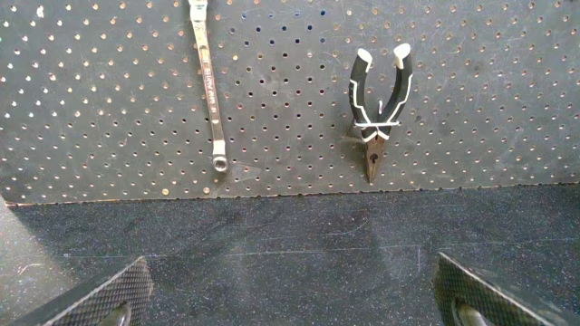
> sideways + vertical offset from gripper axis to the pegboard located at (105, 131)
221 mm left, 43 mm down.
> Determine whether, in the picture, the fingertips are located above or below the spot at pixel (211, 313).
Above.
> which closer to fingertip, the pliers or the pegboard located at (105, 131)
The pliers.
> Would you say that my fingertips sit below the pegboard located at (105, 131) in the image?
Yes.
